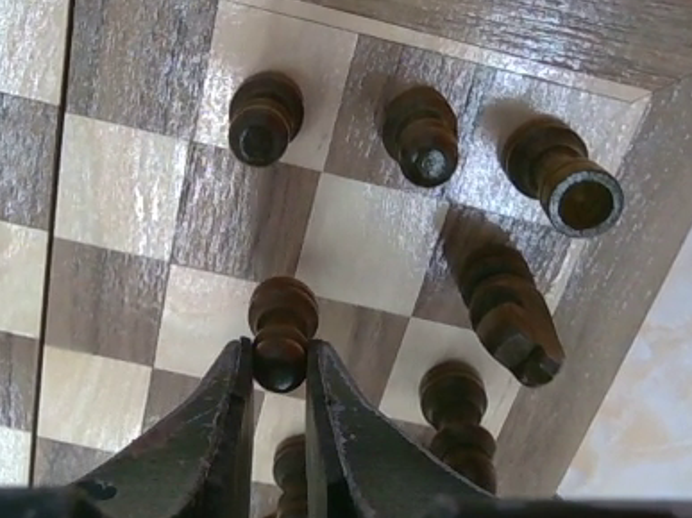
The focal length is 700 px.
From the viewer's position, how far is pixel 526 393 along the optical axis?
18.2cm

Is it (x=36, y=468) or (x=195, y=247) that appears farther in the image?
(x=36, y=468)

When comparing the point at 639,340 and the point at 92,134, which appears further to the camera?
the point at 639,340

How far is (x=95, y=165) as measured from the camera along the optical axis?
0.154 m

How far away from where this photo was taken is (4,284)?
0.547ft

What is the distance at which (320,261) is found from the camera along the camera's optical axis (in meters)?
0.166

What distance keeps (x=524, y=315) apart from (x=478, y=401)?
0.125 ft

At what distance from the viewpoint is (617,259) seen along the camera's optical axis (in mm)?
167

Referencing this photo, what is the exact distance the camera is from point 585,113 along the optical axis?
152 millimetres

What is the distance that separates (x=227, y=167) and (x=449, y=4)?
2.27 inches

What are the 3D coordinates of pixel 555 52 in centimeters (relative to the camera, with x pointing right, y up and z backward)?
(4.3, 4.2, -14.7)

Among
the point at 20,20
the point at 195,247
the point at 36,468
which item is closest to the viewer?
the point at 20,20

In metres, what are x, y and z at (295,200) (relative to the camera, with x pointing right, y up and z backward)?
(-0.012, 0.013, -0.159)

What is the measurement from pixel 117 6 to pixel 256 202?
5.1 centimetres

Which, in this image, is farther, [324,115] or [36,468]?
[36,468]

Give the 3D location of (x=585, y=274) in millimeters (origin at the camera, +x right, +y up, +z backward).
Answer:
(56, -4, -168)

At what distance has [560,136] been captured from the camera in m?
0.145

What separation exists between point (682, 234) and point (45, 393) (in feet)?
0.533

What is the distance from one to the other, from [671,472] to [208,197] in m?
0.170

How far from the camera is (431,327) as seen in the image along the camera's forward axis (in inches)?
6.85

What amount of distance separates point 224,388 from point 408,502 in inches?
1.86

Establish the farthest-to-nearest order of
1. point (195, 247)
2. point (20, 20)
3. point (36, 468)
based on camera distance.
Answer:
point (36, 468), point (195, 247), point (20, 20)

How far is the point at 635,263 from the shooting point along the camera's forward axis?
168mm
